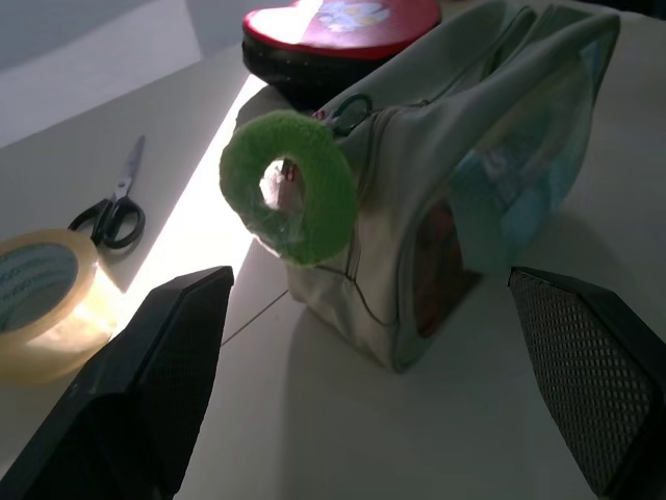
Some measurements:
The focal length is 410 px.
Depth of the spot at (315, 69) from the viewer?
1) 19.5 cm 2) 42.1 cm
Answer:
2
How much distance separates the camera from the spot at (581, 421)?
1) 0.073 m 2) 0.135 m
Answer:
1
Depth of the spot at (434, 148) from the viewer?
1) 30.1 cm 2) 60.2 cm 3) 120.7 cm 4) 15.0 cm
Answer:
4
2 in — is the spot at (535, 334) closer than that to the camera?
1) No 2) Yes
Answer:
1
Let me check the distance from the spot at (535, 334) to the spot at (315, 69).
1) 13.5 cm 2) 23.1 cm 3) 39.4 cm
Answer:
3
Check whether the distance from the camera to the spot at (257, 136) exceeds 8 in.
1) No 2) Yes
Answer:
1
